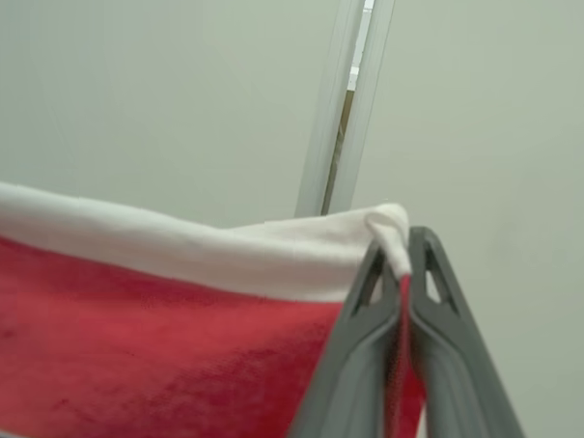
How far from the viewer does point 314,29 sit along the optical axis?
0.746 metres

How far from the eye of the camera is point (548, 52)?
0.631 m

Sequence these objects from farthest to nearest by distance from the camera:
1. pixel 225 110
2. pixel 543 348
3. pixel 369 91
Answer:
pixel 225 110 > pixel 369 91 > pixel 543 348

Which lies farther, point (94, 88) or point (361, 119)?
point (94, 88)

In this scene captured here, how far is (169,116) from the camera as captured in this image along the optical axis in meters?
0.810

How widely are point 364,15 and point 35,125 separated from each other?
579 mm

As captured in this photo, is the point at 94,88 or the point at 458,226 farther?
the point at 94,88

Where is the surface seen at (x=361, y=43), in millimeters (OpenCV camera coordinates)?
(108, -273, 729)

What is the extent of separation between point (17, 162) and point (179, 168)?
0.292 metres

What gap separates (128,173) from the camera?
2.702 feet

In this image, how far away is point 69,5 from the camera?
883mm

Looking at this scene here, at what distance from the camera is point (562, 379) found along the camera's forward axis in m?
0.588

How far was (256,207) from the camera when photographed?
0.753 m

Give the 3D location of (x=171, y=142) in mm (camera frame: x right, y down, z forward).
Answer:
(-186, -122, 805)

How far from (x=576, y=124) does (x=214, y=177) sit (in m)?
0.548

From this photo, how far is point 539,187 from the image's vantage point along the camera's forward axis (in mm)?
622

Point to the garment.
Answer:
[12, 323]

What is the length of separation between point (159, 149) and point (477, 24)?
20.93 inches
